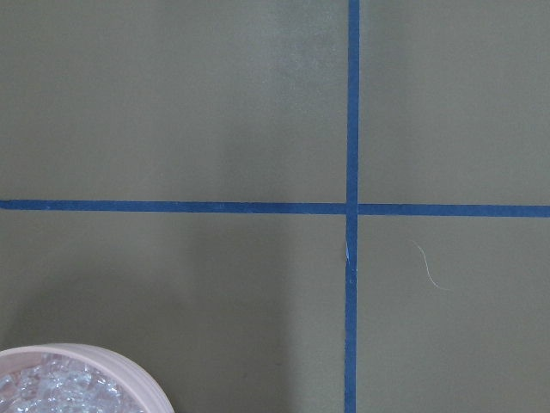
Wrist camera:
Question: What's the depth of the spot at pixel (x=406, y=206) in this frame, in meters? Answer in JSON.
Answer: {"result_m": 0.355}

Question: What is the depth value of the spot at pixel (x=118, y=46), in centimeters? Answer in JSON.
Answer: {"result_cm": 38.9}

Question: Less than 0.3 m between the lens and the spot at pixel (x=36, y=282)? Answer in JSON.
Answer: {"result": false}

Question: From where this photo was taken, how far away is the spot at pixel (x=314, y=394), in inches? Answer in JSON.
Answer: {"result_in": 13.9}

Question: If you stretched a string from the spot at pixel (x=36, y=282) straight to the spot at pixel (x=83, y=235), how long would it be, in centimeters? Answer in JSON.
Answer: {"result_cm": 6.5}

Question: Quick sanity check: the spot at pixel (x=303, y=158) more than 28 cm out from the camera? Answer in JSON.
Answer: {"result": true}

